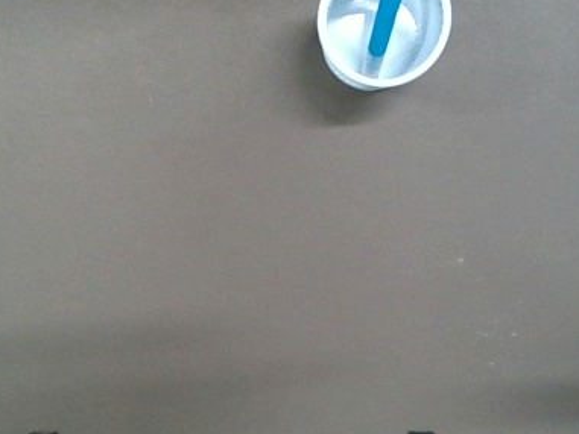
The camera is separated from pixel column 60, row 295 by 21.2in.
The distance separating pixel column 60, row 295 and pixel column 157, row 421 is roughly 6.0in.
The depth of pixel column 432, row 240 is 20.8in.
